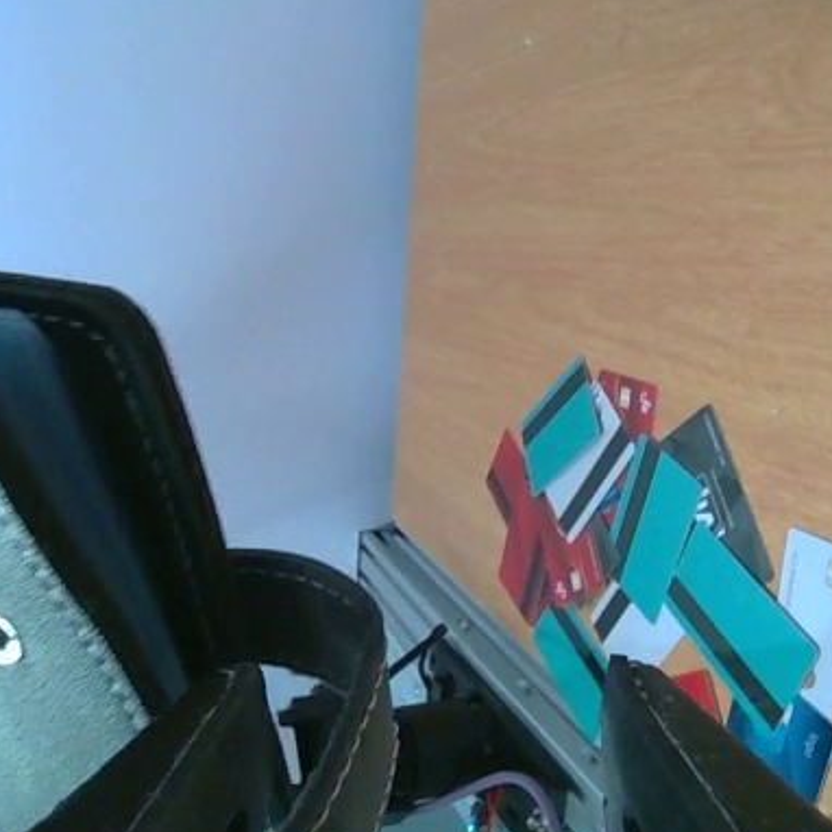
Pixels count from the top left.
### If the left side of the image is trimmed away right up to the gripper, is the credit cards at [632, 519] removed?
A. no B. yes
A.

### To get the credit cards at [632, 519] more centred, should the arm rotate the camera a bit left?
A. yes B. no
B.

